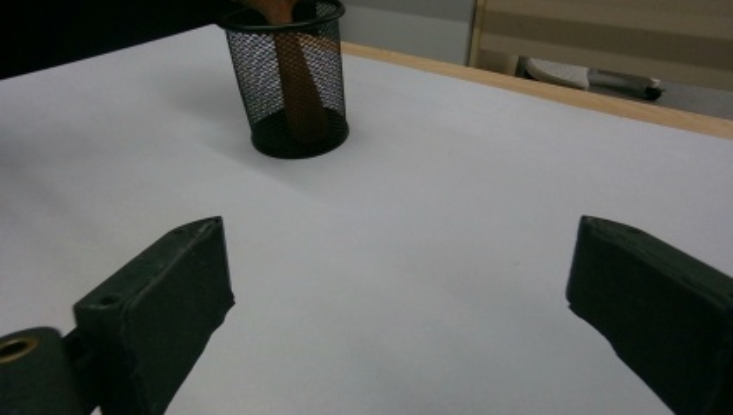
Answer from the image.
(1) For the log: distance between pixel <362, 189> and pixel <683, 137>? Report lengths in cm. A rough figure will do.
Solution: around 27 cm
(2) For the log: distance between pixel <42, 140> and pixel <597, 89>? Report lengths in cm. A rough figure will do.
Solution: around 205 cm
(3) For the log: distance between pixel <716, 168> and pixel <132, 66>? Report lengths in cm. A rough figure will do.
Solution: around 61 cm
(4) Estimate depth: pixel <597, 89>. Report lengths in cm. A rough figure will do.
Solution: around 176 cm
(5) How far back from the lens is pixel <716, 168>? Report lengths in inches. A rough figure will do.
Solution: around 11 in
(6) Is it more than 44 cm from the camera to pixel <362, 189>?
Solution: no
